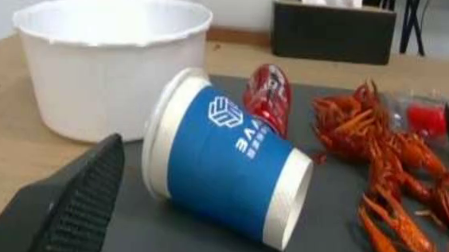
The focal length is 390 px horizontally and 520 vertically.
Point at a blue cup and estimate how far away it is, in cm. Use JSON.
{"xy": [226, 160], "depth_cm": 28.2}
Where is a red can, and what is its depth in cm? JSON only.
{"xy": [268, 96], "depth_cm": 37.3}
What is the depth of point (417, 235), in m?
0.297
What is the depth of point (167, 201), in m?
0.339
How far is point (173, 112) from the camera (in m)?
0.294
